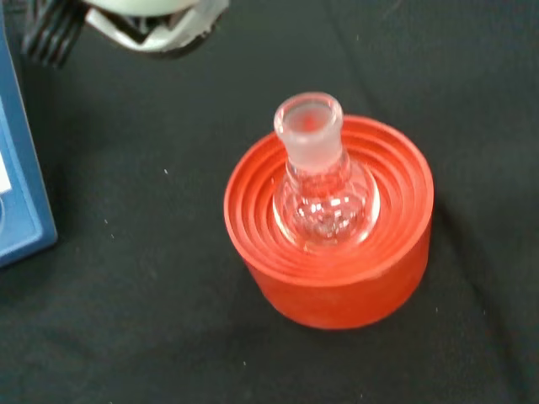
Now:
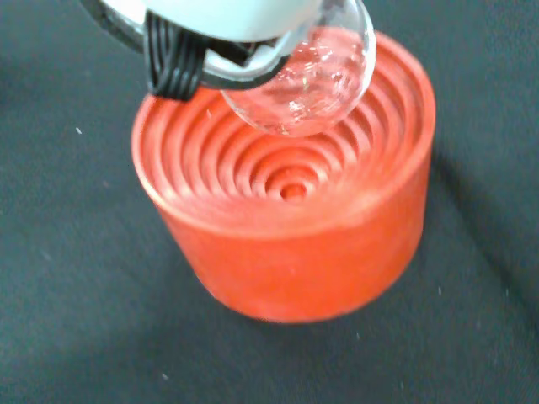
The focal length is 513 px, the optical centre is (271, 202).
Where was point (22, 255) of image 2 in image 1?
[135, 272]
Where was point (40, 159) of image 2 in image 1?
[138, 194]
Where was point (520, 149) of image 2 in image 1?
[505, 199]
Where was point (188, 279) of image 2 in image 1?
[256, 294]
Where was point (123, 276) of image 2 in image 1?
[210, 290]
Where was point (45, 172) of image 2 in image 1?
[144, 206]
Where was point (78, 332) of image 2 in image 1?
[182, 331]
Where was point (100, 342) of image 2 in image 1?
[198, 338]
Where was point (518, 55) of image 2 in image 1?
[511, 115]
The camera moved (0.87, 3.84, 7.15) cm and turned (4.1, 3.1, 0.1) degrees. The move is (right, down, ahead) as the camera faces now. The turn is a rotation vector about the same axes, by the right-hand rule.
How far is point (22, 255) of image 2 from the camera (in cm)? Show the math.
Same point in image 1: (135, 272)
Lens distortion: small
Without the rotation = (135, 272) rotated by (-4.1, -3.1, -0.1) degrees = (103, 312)
Shift in x = 103 − 22 = 81 px
Pixels from centre = 103 − 271 = -168 px
Depth = (focal length × move right − pixels from centre × move ahead) ÷ shift = (513 × 0.87 − (-168) × 7.15) ÷ 81 = (446.31 − (-1201.2)) ÷ 81 = 1647.51 ÷ 81 = 20.3 cm
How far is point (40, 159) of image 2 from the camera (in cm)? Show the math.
Same point in image 1: (138, 194)
Lens distortion: small
Without the rotation = (138, 194) rotated by (-4.1, -3.1, -0.1) degrees = (108, 231)
Shift in y = 231 − 159 = 72 px
Pixels from centre = 231 − 202 = 29 px
Depth = (focal length × move down − pixels from centre × move ahead) ÷ shift = (513 × 3.84 − 29 × 7.15) ÷ 72 = (1969.92 − 207.35) ÷ 72 = 1762.57 ÷ 72 = 24.5 cm
